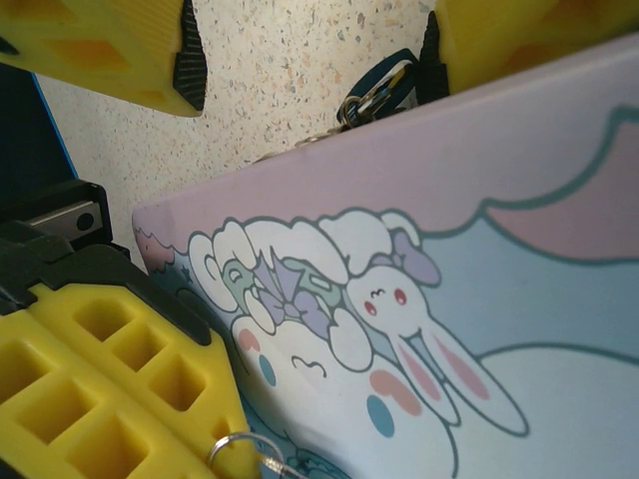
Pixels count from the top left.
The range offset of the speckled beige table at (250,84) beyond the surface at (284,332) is 100 mm.
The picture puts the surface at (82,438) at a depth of 65 mm.
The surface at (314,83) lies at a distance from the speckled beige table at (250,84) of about 42 mm.
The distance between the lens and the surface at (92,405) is 71 mm.
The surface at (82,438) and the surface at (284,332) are 39 mm apart.
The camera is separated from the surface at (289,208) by 63 mm.
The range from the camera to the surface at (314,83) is 150 mm.
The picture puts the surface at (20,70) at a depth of 504 mm.
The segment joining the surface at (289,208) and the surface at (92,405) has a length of 52 mm.
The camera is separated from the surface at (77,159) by 463 mm.
